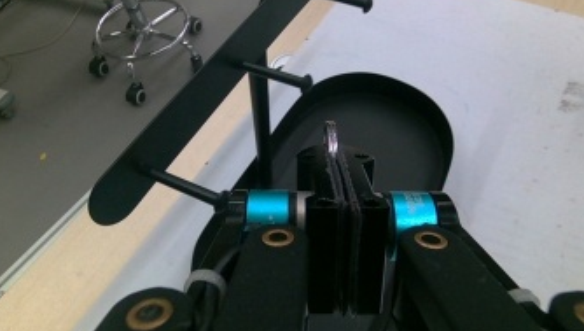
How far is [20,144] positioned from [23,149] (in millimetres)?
28

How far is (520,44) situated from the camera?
0.437 m

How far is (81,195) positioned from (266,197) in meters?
1.181

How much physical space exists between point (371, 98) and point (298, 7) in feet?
0.655

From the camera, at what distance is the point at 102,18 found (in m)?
1.389

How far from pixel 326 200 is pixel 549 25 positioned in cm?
51.1

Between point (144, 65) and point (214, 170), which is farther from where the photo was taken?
point (144, 65)

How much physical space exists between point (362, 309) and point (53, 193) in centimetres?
124.6

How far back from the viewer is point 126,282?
307 millimetres

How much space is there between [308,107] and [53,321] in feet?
0.946

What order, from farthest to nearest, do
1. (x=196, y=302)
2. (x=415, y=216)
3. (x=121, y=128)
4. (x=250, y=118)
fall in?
1. (x=121, y=128)
2. (x=250, y=118)
3. (x=415, y=216)
4. (x=196, y=302)

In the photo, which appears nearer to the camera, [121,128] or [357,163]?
[357,163]

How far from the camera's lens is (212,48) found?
137.9 cm

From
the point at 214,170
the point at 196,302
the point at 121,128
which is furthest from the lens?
the point at 121,128

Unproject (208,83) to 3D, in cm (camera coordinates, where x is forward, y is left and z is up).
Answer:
(16.7, 3.7, 3.6)

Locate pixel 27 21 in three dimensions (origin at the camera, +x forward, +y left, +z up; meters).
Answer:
(1.522, 1.070, 0.580)

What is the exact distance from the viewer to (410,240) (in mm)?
72

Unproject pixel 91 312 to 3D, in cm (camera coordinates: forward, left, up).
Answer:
(30.1, 15.8, -11.6)

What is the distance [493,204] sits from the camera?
13.07 inches

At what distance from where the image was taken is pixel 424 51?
436 mm

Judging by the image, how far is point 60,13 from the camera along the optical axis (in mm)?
1542

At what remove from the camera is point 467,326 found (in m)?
0.051

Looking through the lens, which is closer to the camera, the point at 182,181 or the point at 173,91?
the point at 182,181
